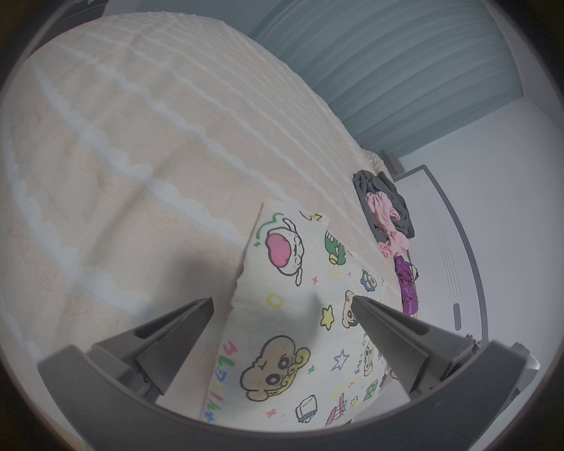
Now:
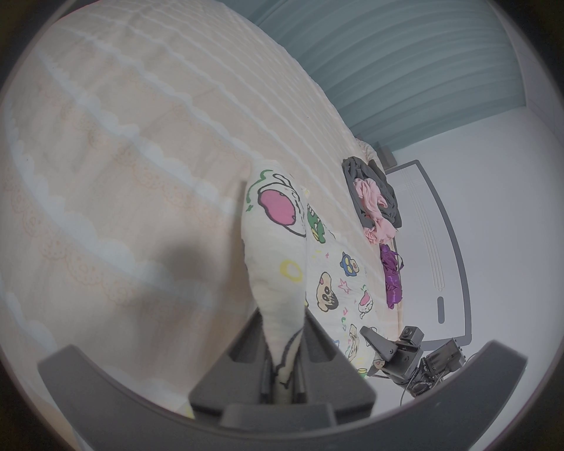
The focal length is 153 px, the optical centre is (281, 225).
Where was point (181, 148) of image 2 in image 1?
[200, 187]
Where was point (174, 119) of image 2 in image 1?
[190, 154]
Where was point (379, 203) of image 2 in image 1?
[391, 215]
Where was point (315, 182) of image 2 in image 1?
[331, 205]
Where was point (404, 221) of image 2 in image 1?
[416, 231]
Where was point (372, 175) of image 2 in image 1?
[382, 187]
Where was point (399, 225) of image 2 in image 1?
[412, 235]
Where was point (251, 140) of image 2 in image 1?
[268, 170]
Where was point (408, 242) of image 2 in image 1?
[421, 250]
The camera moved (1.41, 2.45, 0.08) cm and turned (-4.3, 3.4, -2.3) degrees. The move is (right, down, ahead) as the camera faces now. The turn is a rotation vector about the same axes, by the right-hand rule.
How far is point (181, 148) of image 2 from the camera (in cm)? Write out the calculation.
In image 1: (200, 187)
Lens distortion: too large to triangulate
Depth: about 11.0 cm
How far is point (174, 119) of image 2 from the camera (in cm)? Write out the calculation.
In image 1: (190, 154)
Lens distortion: too large to triangulate
Depth: about 10.8 cm
